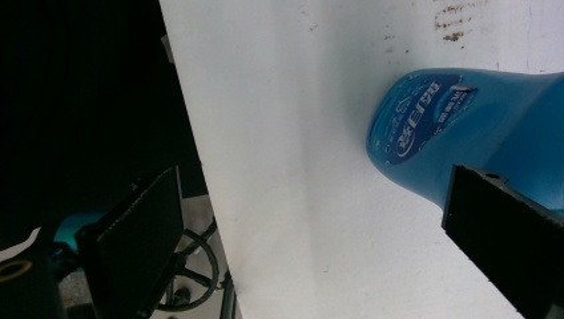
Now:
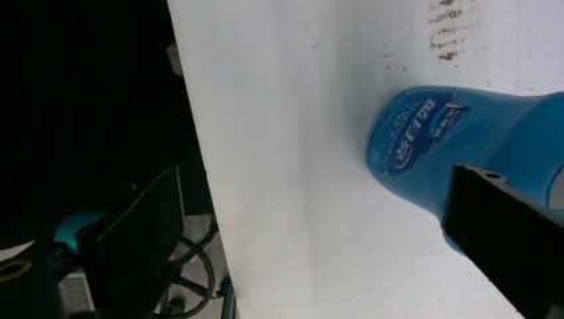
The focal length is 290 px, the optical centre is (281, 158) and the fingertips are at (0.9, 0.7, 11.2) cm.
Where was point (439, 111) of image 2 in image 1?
[445, 94]
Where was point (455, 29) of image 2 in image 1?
[461, 7]
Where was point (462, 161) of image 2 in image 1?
[468, 147]
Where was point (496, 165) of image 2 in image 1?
[507, 152]
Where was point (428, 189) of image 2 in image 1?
[432, 179]
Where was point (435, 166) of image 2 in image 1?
[439, 155]
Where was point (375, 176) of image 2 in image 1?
[377, 165]
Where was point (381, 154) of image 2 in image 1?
[382, 142]
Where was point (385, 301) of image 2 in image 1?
[388, 292]
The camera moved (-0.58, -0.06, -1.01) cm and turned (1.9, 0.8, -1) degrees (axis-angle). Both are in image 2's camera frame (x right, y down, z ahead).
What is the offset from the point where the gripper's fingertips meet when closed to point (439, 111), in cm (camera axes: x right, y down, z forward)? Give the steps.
Match in image 1: (445, 94)
Lens distortion: small
Without the rotation = (445, 94) rotated by (-1.9, -0.8, 1) degrees = (440, 107)
Shift in y = 107 − 111 = -4 px, too small to triangulate
Estimated depth ≈ 18.0 cm
Right of the camera = (x − centre x) × depth / focal length = (439 − 281) × 18.0 / 290 = 9.8 cm
Down from the camera = (y − centre y) × depth / focal length = (111 − 158) × 18.0 / 290 = -2.9 cm
From the fingertips = (right, down, depth) − fingertips = (9.8, -2.9, 18.0) − (0.9, 0.7, 11.2) = (8.9, -3.6, 6.8) cm
Between the fingers? no
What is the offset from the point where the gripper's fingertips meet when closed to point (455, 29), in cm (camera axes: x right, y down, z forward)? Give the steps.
Match in image 1: (461, 7)
Lens distortion: small
Without the rotation = (461, 7) rotated by (-1.9, -0.8, 1) degrees = (455, 23)
Shift in y = 23 − 29 = -6 px, too small to triangulate
Estimated depth ≈ 25.4 cm
Right of the camera ≈ 15.4 cm
Down from the camera ≈ -11.4 cm
From the fingertips = (right, down, depth) − fingertips = (15.4, -11.4, 25.4) − (0.9, 0.7, 11.2) = (14.5, -12.1, 14.2) cm
Between the fingers? no
